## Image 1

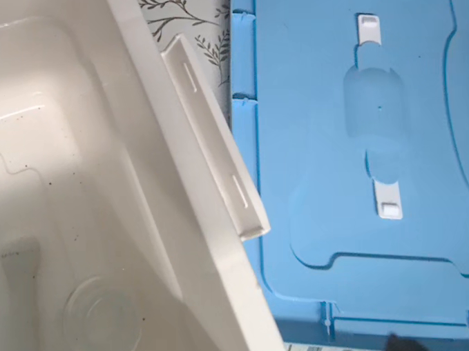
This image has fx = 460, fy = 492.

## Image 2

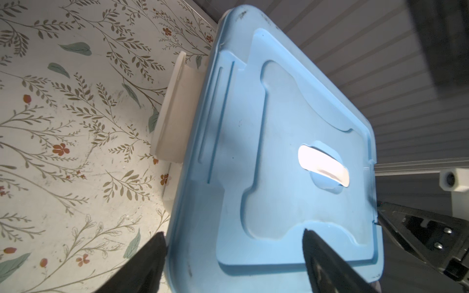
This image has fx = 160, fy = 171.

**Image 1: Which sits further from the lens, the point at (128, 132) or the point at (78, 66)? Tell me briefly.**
The point at (78, 66) sits farther back.

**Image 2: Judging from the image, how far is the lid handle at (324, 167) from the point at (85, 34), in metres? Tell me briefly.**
I'd say 0.371 meters.

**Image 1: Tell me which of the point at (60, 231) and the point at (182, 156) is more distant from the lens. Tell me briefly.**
The point at (60, 231) lies farther out.

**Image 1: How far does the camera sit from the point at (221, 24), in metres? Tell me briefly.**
Approximately 0.399 meters.

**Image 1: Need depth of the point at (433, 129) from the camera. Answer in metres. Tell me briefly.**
0.443 meters or so.

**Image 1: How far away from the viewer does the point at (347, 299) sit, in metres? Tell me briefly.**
I'd say 0.383 meters.

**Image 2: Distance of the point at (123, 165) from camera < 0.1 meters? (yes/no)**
No

